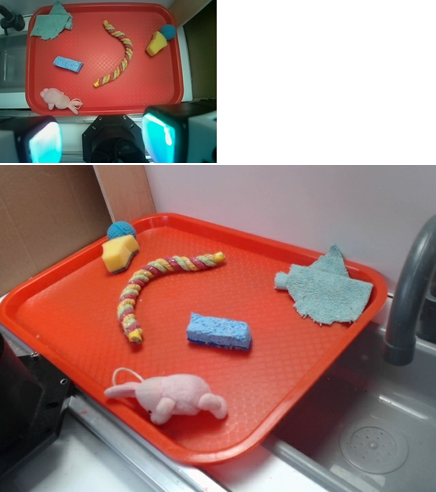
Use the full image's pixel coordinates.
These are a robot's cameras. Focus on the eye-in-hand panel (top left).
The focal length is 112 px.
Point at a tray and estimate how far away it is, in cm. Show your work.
Position in the image: (149, 85)
Edge pixels: (26, 62), (179, 55)
Span in pixels = √((179 − 26)² + (62 − 55)²) = 153 px
True span ≈ 40.3 cm
Depth = focal length × true span ÷ span in pixels = 112 × 40.3 ÷ 153 = 29.5 cm
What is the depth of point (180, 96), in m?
0.278
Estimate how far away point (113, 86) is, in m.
0.286
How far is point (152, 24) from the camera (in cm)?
30.5
